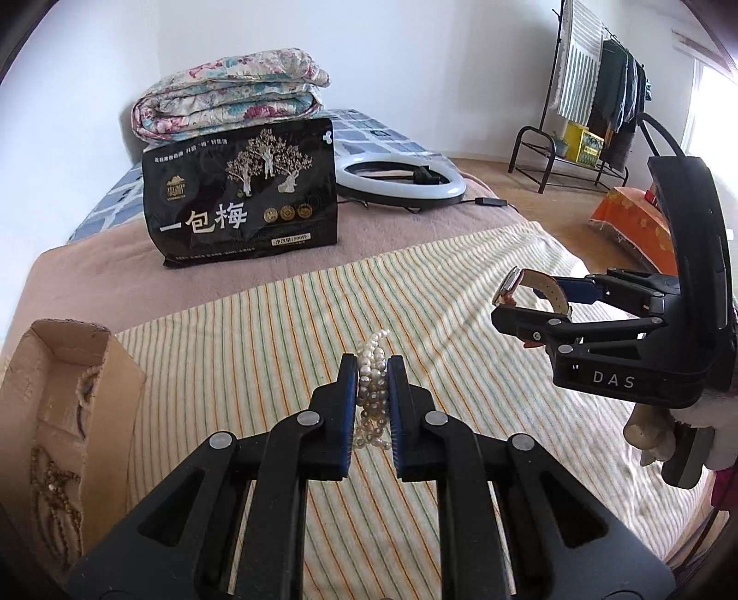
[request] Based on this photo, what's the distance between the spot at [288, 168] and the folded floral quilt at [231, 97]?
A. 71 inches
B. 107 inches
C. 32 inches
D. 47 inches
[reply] C. 32 inches
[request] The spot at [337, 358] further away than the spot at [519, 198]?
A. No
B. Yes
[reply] A. No
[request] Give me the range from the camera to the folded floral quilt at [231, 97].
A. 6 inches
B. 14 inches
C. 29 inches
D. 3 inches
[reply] C. 29 inches
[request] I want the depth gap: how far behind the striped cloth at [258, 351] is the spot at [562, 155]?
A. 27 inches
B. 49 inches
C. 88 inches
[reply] B. 49 inches
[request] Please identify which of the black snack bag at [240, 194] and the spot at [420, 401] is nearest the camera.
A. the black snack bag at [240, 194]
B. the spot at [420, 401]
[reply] B. the spot at [420, 401]
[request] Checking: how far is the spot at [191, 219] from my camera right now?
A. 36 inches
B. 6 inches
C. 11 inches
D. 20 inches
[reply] C. 11 inches
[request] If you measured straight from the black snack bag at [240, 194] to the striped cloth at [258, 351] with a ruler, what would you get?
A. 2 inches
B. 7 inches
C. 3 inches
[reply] B. 7 inches
